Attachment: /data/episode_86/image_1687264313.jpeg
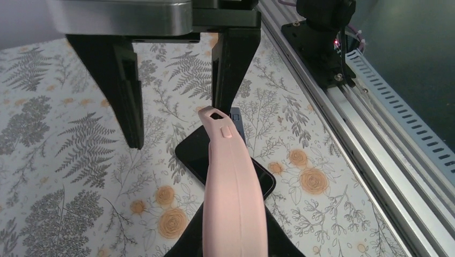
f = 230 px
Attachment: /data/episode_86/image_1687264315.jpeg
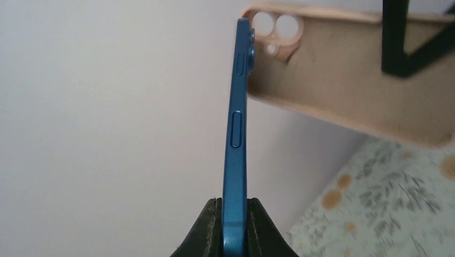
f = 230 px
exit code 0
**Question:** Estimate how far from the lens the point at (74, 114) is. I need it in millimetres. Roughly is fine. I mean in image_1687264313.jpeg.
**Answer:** 422 mm

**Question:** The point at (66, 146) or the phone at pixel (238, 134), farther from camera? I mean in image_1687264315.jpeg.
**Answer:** The point at (66, 146)

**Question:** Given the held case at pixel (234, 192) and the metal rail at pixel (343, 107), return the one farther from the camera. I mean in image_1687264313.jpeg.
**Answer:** The metal rail

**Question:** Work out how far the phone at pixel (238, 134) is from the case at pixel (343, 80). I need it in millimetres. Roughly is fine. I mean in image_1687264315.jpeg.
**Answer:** 109 mm

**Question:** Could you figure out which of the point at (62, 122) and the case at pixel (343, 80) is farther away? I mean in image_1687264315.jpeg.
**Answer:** The point at (62, 122)

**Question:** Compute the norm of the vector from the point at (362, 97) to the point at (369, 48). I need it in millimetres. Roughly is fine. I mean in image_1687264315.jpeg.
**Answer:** 32 mm

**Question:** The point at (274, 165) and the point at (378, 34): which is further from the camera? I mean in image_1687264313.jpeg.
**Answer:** The point at (378, 34)

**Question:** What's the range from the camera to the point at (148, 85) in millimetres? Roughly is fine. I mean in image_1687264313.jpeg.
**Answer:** 454 mm

